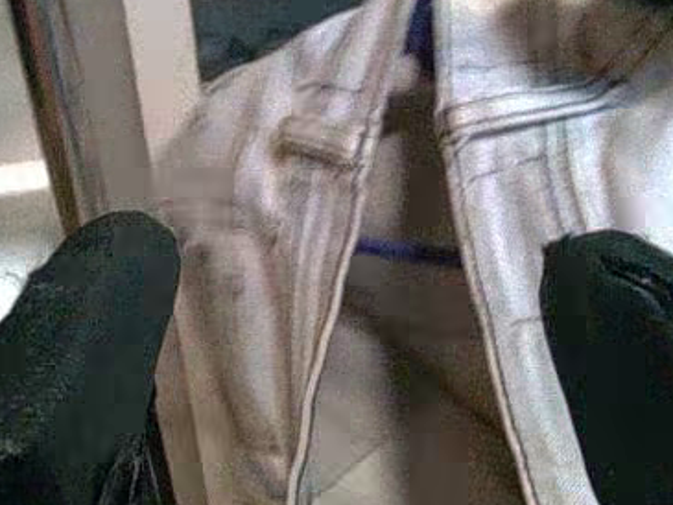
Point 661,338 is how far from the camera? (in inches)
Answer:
3.0 in
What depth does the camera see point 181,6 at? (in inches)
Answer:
26.1 in
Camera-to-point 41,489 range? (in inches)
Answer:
2.5 in
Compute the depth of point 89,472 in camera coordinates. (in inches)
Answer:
2.7 in
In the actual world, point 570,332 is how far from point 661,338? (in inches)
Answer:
0.8 in
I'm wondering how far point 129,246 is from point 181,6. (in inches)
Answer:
24.6 in
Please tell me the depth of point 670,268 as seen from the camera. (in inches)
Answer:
3.2 in
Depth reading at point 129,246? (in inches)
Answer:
3.5 in
